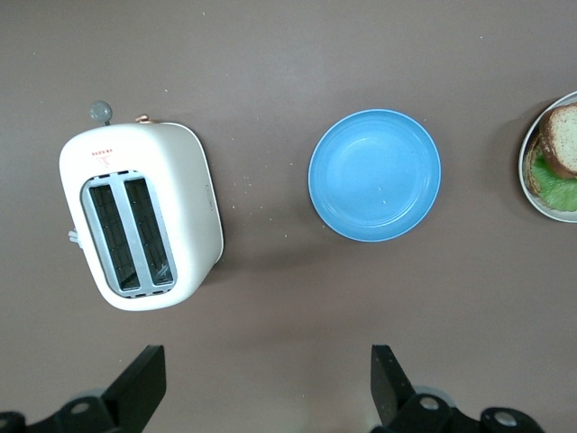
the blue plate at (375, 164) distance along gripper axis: 38.4 centimeters
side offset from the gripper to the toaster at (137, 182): 17.6 centimeters left
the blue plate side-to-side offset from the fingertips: 13.9 centimeters right
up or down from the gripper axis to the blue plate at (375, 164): up
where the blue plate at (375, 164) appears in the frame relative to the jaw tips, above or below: above
